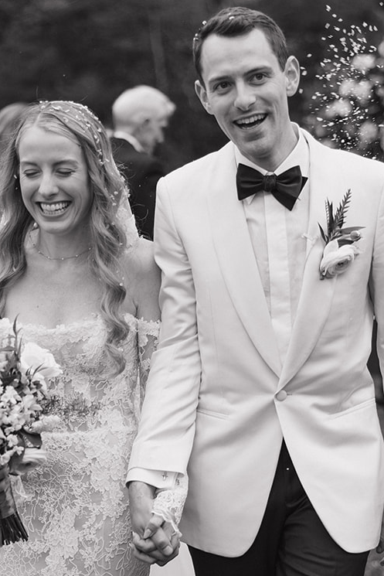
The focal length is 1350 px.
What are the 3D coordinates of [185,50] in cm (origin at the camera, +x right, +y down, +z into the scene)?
(-9, -310, 1803)

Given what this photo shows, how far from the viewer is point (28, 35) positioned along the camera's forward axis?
1789cm

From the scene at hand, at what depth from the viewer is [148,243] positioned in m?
3.86

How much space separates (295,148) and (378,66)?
2087mm

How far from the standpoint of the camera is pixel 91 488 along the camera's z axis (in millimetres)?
3695

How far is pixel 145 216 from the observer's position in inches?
223

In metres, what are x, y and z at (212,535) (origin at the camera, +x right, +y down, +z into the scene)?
(0.05, 0.64, 3.44)

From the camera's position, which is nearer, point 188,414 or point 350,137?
point 188,414

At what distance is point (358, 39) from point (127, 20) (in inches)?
554

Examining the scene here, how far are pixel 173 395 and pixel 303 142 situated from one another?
752mm

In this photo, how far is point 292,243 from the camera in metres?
3.48

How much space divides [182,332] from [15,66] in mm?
14674

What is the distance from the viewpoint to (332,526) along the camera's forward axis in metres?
3.32

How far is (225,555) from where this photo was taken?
3.42m

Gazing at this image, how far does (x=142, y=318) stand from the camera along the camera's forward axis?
3.84 m

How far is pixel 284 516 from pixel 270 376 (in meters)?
0.36

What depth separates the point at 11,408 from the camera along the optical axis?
336 cm

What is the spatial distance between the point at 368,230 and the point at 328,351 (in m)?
0.32

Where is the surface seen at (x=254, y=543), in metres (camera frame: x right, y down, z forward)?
(0.16, 0.65, 3.40)

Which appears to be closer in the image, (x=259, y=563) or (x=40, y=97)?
(x=259, y=563)

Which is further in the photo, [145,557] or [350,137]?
[350,137]
